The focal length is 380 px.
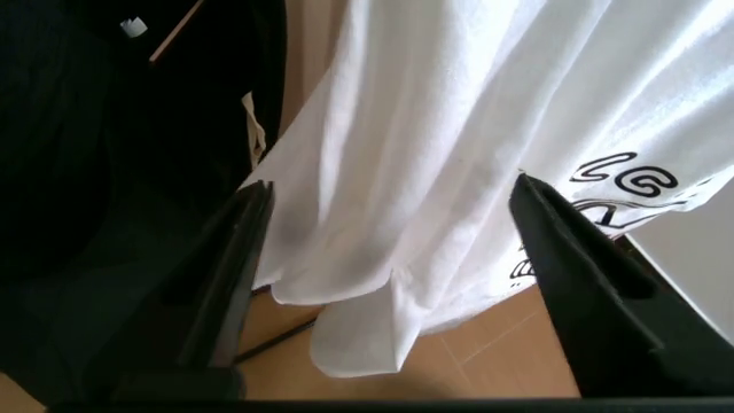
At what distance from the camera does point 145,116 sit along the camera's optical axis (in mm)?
270

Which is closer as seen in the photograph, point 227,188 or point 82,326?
point 82,326

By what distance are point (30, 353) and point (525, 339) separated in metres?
1.208

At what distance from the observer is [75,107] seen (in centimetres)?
22.7

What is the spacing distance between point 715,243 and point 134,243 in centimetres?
139.8

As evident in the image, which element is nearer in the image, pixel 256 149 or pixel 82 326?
pixel 82 326

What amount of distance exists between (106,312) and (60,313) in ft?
0.106

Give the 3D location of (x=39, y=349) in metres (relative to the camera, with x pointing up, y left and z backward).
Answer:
(-0.107, 0.239, -0.275)

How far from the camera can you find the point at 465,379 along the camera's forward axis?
1089 millimetres

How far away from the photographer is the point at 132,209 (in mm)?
272

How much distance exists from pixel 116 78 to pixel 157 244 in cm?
12.9

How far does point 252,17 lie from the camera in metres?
0.341

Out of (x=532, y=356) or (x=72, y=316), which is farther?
(x=532, y=356)

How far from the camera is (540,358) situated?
113.7 cm

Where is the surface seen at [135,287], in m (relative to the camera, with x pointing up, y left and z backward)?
(-0.068, 0.187, -0.306)

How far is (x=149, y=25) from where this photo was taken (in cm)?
29.6

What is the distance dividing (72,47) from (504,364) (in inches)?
47.99

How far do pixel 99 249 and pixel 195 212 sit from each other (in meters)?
0.083

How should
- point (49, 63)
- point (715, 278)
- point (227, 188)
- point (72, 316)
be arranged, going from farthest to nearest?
point (715, 278), point (227, 188), point (72, 316), point (49, 63)

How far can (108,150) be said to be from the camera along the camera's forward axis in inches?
9.82

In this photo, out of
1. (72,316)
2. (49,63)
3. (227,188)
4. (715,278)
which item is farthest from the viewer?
(715,278)

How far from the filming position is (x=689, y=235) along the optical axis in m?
1.107

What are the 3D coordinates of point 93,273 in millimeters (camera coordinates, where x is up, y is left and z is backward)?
(-50, 196, -270)
